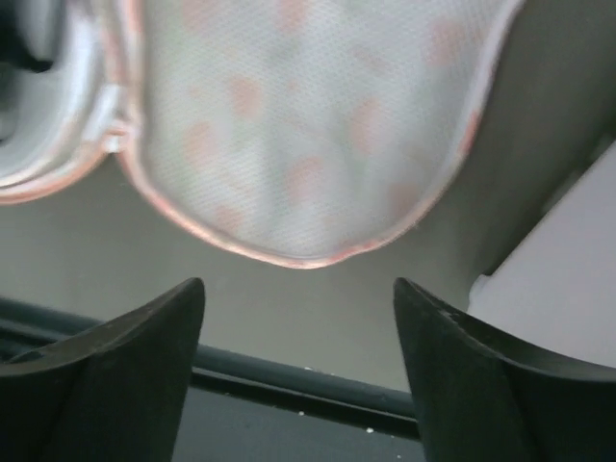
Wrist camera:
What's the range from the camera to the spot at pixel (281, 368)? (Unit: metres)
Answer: 0.278 metres
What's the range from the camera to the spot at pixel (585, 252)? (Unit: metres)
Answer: 0.157 metres
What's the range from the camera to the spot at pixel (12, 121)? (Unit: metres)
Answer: 0.201 metres
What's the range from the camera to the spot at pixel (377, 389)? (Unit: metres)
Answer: 0.274 metres
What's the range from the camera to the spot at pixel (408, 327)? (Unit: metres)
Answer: 0.129 metres
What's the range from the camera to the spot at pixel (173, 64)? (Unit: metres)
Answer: 0.206 metres
